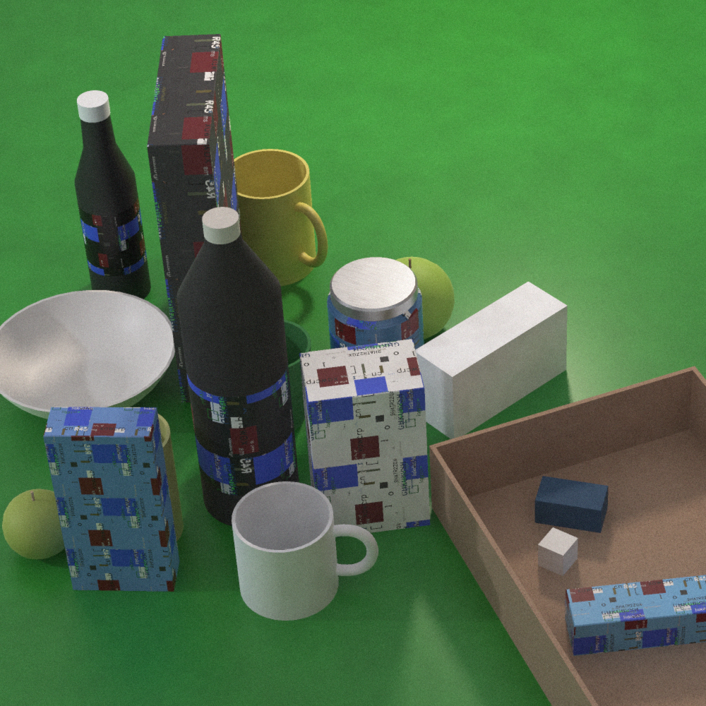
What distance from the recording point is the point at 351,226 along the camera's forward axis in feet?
7.39

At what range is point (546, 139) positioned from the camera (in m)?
2.36

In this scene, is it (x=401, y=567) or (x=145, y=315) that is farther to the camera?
(x=145, y=315)

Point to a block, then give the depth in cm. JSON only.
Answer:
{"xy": [571, 504], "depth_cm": 187.1}

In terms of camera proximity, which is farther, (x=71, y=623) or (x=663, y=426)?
(x=663, y=426)

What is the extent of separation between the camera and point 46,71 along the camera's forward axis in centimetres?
252.2

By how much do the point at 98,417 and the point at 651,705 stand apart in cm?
50.7

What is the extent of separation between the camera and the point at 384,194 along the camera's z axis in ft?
7.53

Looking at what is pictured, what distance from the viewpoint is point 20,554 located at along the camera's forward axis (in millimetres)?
1878

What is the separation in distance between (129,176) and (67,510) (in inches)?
16.58

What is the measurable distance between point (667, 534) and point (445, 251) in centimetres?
46.4

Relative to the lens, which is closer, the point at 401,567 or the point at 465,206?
the point at 401,567

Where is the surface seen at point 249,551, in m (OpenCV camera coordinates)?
(-0.086, 0.165, 1.784)

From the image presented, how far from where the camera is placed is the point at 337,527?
1.80 meters

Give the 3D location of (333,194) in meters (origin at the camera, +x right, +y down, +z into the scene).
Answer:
(-0.021, -0.170, 2.300)

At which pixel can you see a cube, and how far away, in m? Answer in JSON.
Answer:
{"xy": [558, 551], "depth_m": 1.831}

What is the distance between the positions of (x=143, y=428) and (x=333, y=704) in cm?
27.4

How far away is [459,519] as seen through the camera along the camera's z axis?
6.058 feet

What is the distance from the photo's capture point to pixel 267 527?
1862 mm
